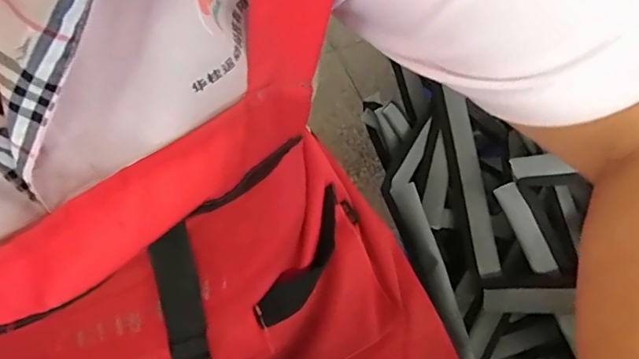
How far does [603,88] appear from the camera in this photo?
190 millimetres

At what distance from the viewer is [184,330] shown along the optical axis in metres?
0.326

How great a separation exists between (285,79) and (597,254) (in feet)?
0.506

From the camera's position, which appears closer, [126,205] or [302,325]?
[126,205]

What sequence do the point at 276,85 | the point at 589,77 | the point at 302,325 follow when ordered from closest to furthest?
the point at 589,77, the point at 276,85, the point at 302,325

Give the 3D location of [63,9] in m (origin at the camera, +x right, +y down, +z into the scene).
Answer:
(-0.085, -0.056, 0.170)

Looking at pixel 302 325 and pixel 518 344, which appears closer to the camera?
pixel 302 325

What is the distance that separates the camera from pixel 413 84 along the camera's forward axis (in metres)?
0.663

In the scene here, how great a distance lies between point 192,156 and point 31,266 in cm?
8.1

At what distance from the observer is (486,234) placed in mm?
542

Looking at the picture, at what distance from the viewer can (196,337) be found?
332 millimetres

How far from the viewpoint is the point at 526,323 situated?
0.575m

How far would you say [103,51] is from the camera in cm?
21.5

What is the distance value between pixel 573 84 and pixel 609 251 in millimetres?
65

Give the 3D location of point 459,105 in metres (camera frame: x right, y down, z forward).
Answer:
(0.165, -0.088, 0.606)

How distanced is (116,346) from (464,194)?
0.387 m

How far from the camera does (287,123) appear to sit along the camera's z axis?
274 millimetres

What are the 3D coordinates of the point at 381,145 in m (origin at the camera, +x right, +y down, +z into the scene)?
(0.074, -0.041, 0.616)

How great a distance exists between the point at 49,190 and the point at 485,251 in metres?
0.424

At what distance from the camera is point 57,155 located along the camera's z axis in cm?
23.8

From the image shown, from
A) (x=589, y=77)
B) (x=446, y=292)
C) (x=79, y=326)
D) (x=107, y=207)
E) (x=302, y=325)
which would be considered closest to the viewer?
(x=589, y=77)

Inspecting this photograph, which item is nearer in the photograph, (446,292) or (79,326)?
(79,326)

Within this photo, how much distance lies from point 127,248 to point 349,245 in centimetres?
24.0
